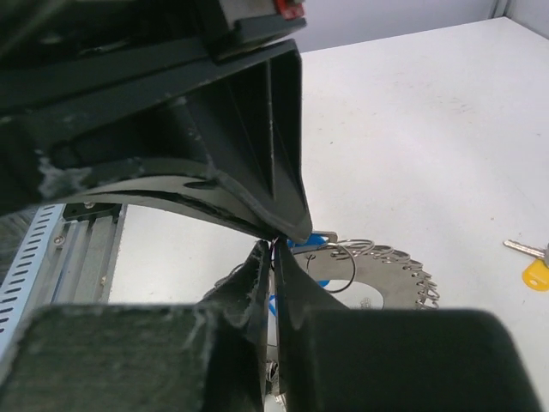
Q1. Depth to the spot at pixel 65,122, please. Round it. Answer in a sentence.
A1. From the lens, the spot at pixel 65,122 is about 5 cm away.

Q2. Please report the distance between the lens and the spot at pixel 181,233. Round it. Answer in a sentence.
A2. Along the camera's viewing axis, the spot at pixel 181,233 is 37 cm out.

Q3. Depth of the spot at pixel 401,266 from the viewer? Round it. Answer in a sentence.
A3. The distance from the camera to the spot at pixel 401,266 is 19 cm.

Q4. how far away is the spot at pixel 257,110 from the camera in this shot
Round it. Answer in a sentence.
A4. In camera coordinates, the spot at pixel 257,110 has a depth of 11 cm.

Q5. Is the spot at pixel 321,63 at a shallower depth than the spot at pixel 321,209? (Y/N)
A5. N

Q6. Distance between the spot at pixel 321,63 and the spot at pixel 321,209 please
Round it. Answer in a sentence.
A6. Measured in 3D, the distance from the spot at pixel 321,63 to the spot at pixel 321,209 is 35 cm.

